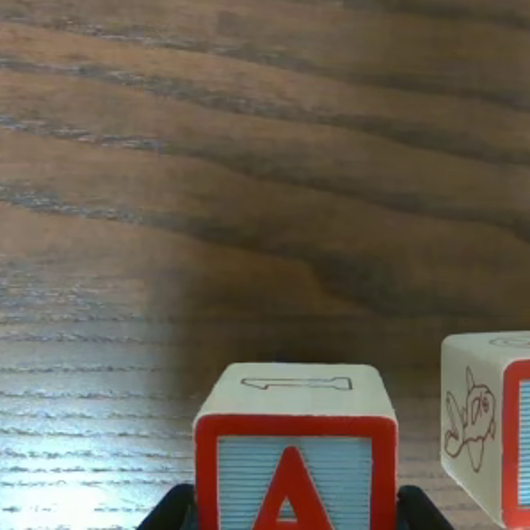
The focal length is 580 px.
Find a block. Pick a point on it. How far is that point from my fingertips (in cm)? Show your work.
Where the fingertips would meet: at (285, 517), depth ≈ 9.5 cm
Block: at (296, 422), depth ≈ 8.3 cm
Forward = object depth - fingertip depth = 8.3 - 9.5 = -1.2 cm
Right of the fingertips ≈ 0.2 cm
Down from the fingertips ≈ -1.8 cm
Distance = √(forward² + right² + down²) = √((-1.2)² + 0.2² + (-1.8)²) = 2.2 cm
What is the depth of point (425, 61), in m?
0.118
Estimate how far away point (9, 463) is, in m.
0.119
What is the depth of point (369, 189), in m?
0.120
